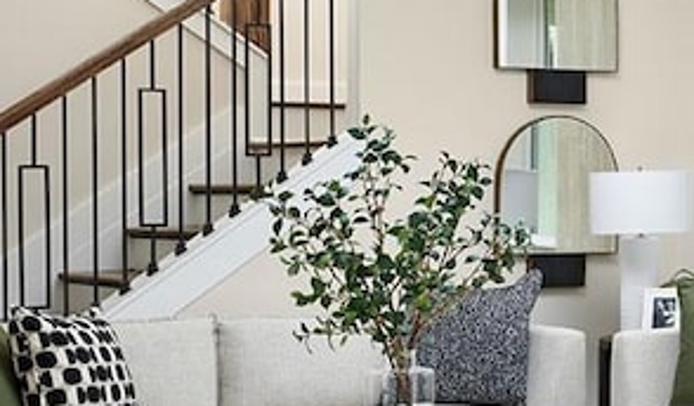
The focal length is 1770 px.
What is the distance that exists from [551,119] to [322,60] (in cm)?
146

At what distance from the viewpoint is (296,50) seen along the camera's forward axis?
8091 millimetres

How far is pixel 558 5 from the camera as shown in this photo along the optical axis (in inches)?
279

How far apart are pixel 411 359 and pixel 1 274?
9.17ft

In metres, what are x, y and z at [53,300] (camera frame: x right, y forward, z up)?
(-1.15, 6.95, -0.38)

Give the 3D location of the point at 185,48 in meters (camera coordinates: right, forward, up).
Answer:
(-0.67, 7.42, 0.64)

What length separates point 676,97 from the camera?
7345mm

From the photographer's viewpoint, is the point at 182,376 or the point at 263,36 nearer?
the point at 182,376

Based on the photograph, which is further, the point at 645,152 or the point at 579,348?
the point at 645,152

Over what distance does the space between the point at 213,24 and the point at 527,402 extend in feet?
7.71

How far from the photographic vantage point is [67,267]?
685 centimetres

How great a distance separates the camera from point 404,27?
6753mm

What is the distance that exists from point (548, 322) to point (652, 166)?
2.71 ft

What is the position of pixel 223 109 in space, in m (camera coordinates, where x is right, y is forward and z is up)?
(-0.53, 7.57, 0.40)

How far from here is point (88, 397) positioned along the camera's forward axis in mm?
5254

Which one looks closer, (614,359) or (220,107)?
(614,359)

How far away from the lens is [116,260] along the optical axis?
7218 millimetres

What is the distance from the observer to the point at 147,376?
566cm

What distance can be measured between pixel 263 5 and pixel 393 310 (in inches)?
139

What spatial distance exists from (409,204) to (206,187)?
31.4 inches

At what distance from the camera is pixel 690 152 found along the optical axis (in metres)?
7.29
